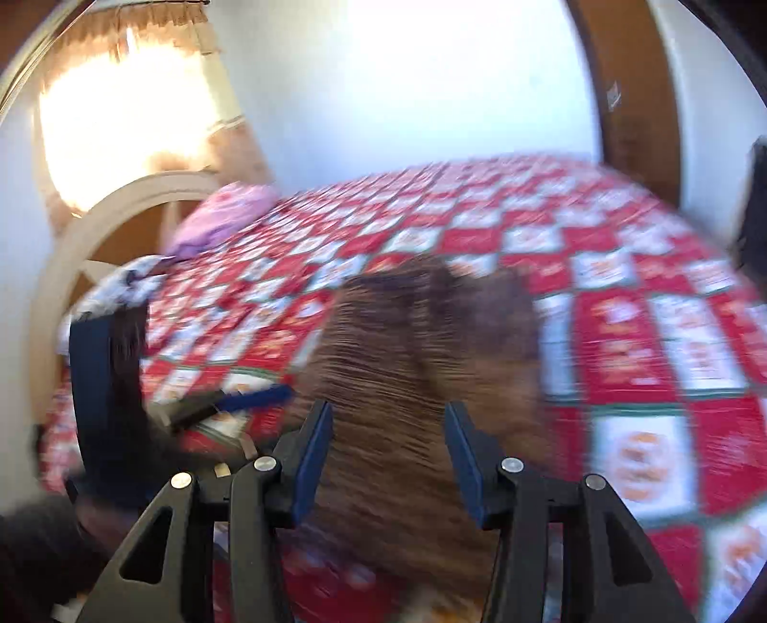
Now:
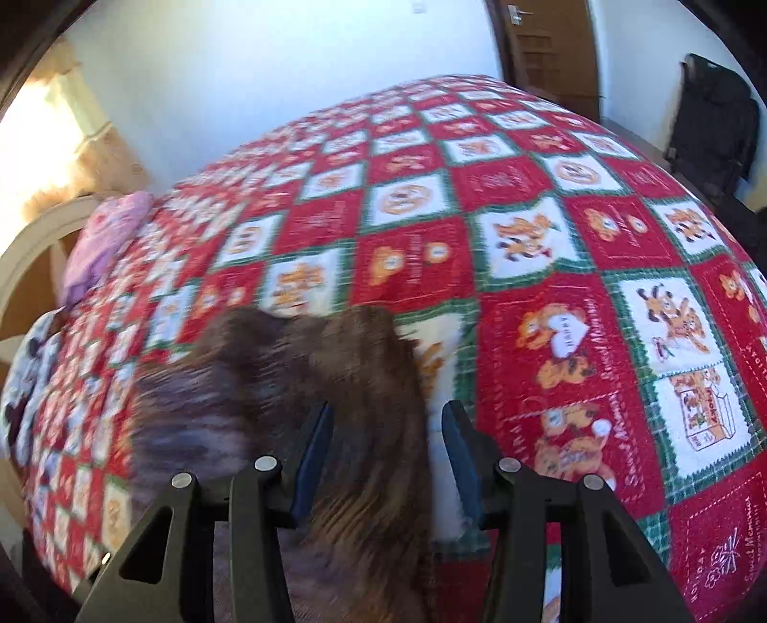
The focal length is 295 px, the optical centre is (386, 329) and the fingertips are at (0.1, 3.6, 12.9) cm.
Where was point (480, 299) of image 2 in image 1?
[575, 293]
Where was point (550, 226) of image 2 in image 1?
[619, 265]
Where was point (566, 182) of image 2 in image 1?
[633, 243]
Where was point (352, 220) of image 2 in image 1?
[494, 244]
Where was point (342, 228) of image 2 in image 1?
[488, 247]
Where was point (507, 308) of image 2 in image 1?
[589, 299]
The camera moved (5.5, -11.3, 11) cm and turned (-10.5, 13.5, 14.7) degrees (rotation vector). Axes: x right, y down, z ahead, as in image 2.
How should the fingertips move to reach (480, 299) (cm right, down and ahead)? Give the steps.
Same point in image 1: (575, 293)
Lens distortion: too large to triangulate
Depth by eye ≈ 18.0 cm
Right of the camera ≈ 6.0 cm
Down from the camera ≈ -1.9 cm
Offset = (right, down, depth) - fingertips = (6.0, -1.9, 18.0) - (0.1, 3.6, 12.9) = (5.9, -5.5, 5.1) cm
Between the fingers? no
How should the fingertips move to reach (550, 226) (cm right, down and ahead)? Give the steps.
Same point in image 1: (619, 265)
Lens distortion: too large to triangulate
Depth by eye ≈ 19.5 cm
Right of the camera ≈ 12.9 cm
Down from the camera ≈ -8.1 cm
Offset = (right, down, depth) - fingertips = (12.9, -8.1, 19.5) - (0.1, 3.6, 12.9) = (12.8, -11.7, 6.6) cm
Between the fingers? no
